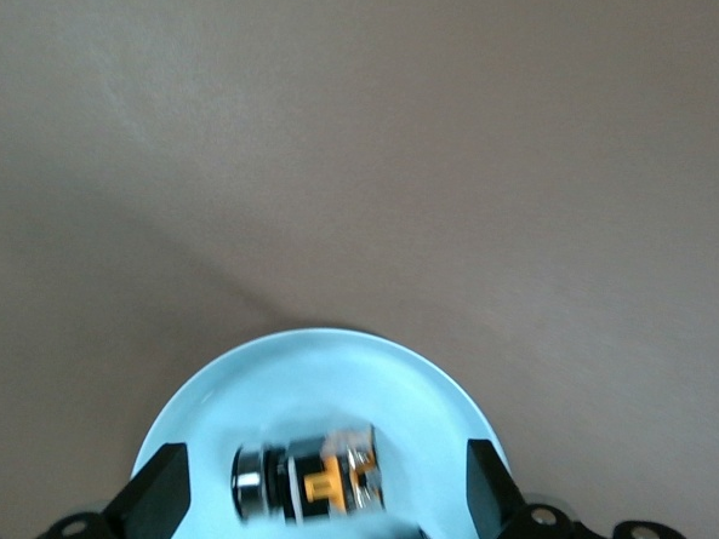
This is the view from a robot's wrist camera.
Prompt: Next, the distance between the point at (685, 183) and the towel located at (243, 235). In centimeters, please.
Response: not in view

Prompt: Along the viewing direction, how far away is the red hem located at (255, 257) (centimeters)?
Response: not in view

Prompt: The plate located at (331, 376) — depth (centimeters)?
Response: about 24.0 centimeters

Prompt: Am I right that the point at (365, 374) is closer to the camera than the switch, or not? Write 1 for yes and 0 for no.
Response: 0

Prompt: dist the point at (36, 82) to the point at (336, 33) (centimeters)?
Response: about 15.8 centimeters

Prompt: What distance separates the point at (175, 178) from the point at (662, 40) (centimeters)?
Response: about 26.5 centimeters

